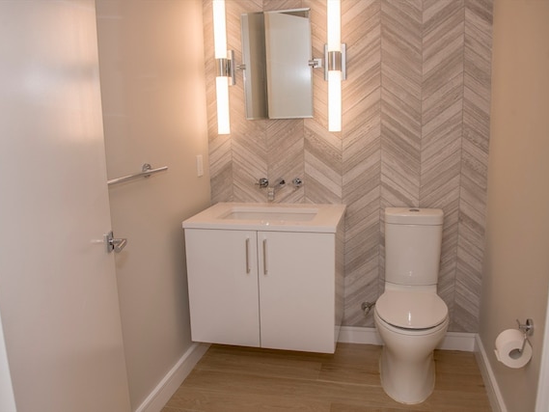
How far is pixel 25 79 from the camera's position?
47.0 inches

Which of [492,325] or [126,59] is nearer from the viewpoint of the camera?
[126,59]

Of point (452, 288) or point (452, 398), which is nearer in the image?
point (452, 398)

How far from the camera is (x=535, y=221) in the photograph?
5.76 feet

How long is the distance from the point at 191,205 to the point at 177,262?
0.35 m

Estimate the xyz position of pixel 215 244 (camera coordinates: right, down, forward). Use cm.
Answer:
(-31, 20, 251)

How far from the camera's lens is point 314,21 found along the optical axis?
2.73 metres

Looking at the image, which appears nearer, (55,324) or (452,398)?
(55,324)

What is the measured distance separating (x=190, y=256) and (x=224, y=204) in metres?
0.53

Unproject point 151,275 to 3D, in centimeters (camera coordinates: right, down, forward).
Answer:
(-59, 34, 231)

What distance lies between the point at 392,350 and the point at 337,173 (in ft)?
3.47

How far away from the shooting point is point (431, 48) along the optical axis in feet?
8.65

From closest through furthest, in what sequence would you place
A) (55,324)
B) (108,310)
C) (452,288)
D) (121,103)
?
(55,324), (108,310), (121,103), (452,288)

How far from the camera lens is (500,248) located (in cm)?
236

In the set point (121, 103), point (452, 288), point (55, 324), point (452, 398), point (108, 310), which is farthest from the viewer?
point (452, 288)

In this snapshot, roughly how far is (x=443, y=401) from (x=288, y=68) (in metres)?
1.97

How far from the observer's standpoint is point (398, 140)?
2.75 meters

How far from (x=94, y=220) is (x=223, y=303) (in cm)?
119

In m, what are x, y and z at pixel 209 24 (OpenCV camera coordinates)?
(-0.39, -1.09, 2.86)

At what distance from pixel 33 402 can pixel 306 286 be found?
4.75 ft

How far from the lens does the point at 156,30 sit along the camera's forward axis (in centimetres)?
230

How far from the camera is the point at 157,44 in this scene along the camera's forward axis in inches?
90.9

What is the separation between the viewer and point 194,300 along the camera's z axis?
8.53 ft
